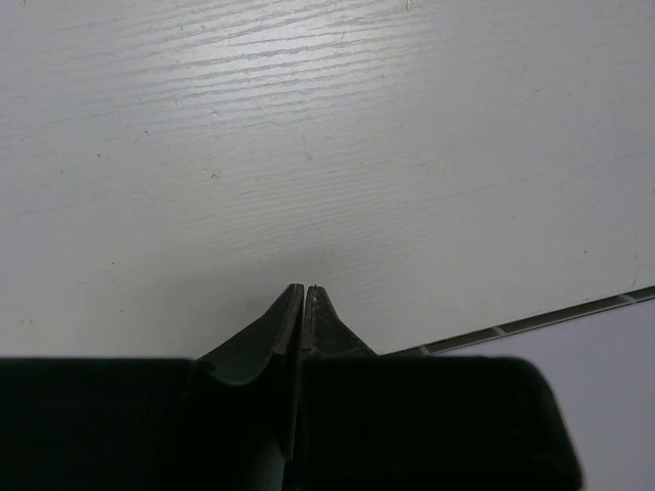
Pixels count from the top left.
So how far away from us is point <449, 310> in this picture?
26.1 cm
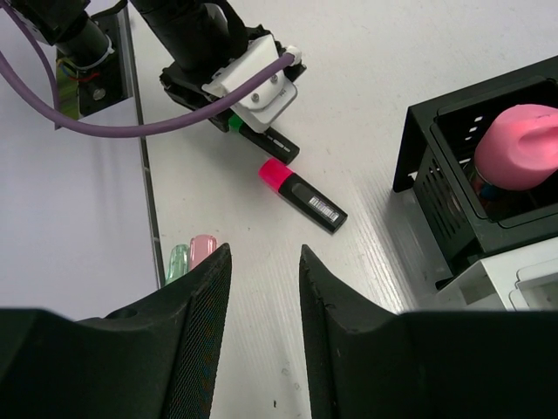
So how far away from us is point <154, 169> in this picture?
41.7 cm
